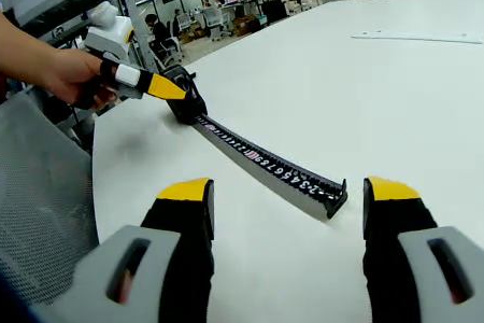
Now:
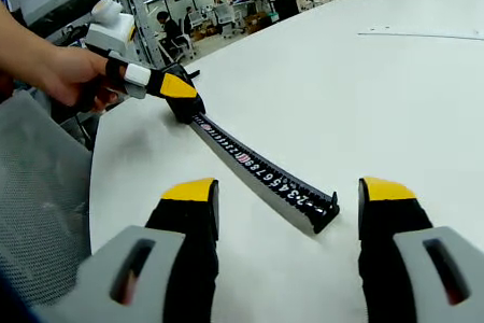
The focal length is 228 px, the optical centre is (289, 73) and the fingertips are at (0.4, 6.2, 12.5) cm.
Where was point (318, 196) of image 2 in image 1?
[328, 185]
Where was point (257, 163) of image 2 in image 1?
[266, 158]
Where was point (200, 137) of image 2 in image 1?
[205, 136]
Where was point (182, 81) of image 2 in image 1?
[171, 82]
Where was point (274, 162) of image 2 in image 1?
[283, 157]
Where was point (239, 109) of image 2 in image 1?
[240, 109]
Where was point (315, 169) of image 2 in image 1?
[322, 162]
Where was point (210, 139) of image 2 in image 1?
[216, 138]
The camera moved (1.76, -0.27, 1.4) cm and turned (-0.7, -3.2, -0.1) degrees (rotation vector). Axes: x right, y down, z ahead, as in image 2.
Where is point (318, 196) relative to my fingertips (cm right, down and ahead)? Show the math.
Same point in image 1: (328, 185)
Lens distortion: large, but it mostly cancels out here
With the camera's turn undone = (328, 185) rotated by (0.7, 3.2, 0.1) degrees = (341, 183)
Parallax in x = 341 - 318 = 23 px
Pixels from centre = 341 - 289 = 52 px
Depth = (focal length * move right - pixels from centre * move ahead) / parallax = (228 * 1.76 - 52 * 1.4) / 23 = (401.28 - 72.8) / 23 = 328.48 / 23 = 14.3 cm
Right of the camera ~ 2.0 cm
Down from the camera ~ 8.7 cm
From the fingertips = (right, down, depth) - fingertips = (2.0, 8.7, 14.3) - (0.4, 6.2, 12.5) = (1.6, 2.5, 1.8) cm
Between the fingers? no
